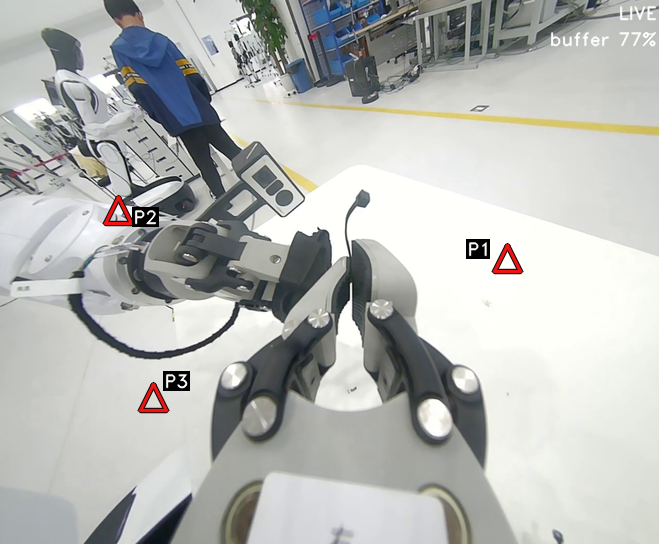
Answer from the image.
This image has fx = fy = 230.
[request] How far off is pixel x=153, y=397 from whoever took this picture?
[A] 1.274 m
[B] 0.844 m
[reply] A
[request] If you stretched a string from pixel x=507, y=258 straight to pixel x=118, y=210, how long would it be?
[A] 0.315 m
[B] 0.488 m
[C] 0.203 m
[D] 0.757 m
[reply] B
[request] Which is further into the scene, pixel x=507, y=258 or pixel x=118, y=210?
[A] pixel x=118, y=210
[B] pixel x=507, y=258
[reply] B
